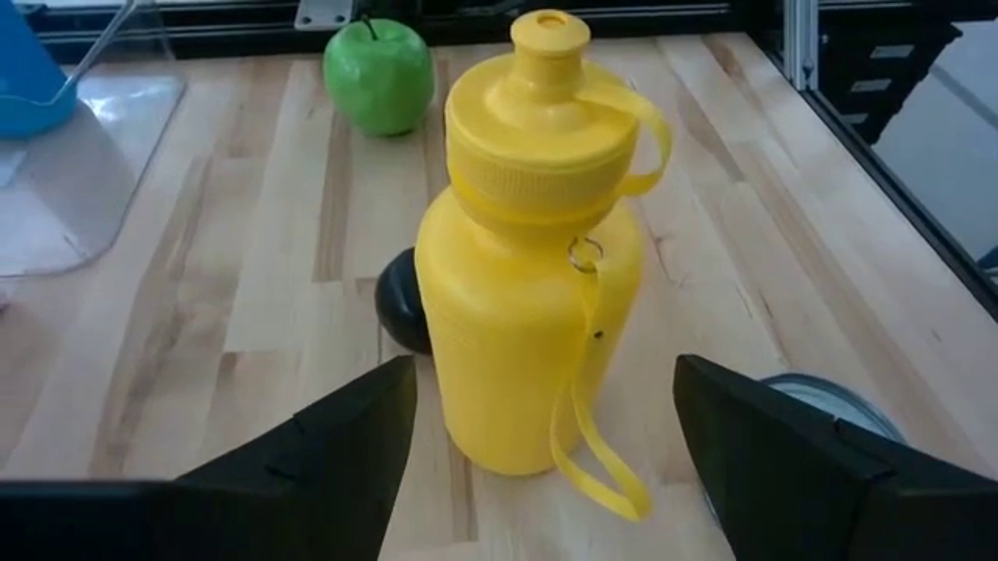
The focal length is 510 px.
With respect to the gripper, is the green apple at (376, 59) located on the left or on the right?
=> I'm going with left.
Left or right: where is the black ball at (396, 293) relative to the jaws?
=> That's left.
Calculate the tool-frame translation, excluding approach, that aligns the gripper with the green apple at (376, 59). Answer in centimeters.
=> Move 9.9 cm left and 8.3 cm up.
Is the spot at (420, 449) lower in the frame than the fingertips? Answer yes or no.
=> Yes.
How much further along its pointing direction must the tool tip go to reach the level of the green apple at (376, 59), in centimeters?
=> 28.4 cm.
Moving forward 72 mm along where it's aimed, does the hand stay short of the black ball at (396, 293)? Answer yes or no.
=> Yes
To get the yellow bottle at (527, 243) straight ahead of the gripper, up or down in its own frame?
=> You'd move up.
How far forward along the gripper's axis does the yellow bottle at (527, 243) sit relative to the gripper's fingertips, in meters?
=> About 0.029 m, forward only.
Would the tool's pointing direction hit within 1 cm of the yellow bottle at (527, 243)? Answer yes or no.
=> No
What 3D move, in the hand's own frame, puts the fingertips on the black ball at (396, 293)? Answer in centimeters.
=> You'd move 6.3 cm left, 3.4 cm down and 13.8 cm forward.
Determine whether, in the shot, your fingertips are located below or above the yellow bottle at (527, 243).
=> The fingertips appear below the yellow bottle at (527, 243) in the shot.
